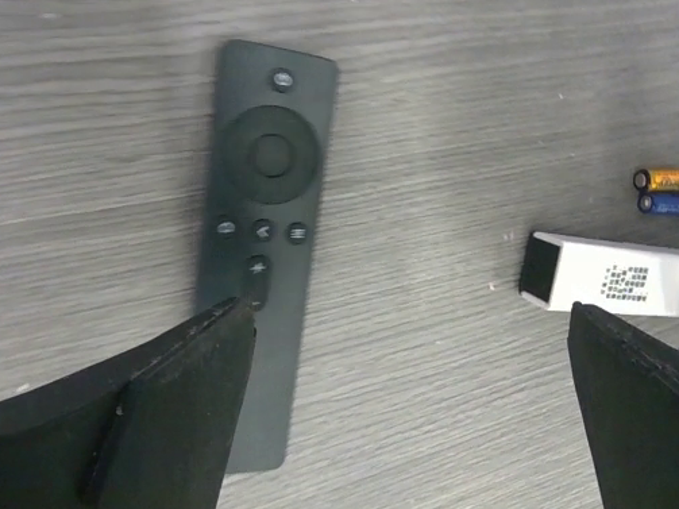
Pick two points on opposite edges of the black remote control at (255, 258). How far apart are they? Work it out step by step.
Real size ≈ 3.7 cm
Endpoints: (198, 253), (310, 263)
Size in pixels = √((310 - 198)² + (263 - 253)²) = 112 px
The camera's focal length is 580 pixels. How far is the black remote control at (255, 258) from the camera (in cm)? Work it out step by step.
Distance from the camera = focal length × real size / size in pixels = 580 × 3.7 / 112 = 19.2 cm
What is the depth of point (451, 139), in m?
0.230
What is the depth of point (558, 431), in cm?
28.5
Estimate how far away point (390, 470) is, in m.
0.251
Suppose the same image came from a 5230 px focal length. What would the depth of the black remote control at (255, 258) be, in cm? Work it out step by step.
Distance from the camera = focal length × real size / size in pixels = 5230 × 3.7 / 112 = 172.8 cm
